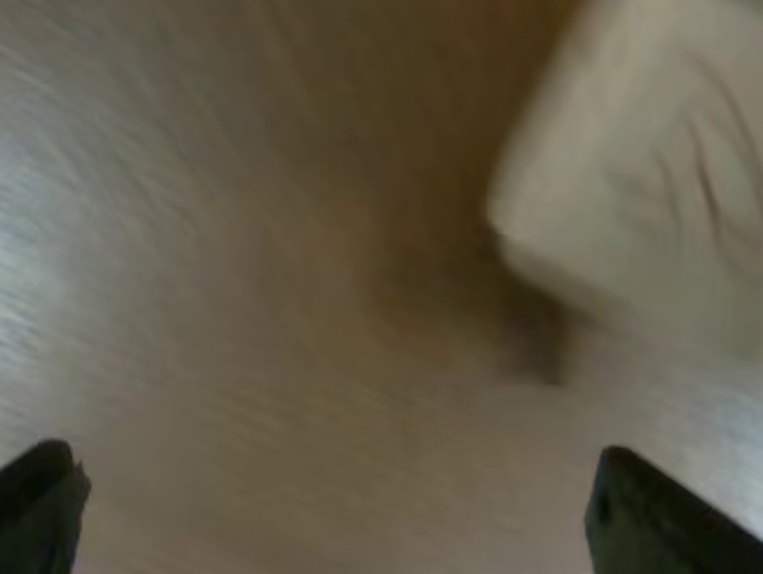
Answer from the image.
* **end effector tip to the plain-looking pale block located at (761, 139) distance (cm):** 6.7
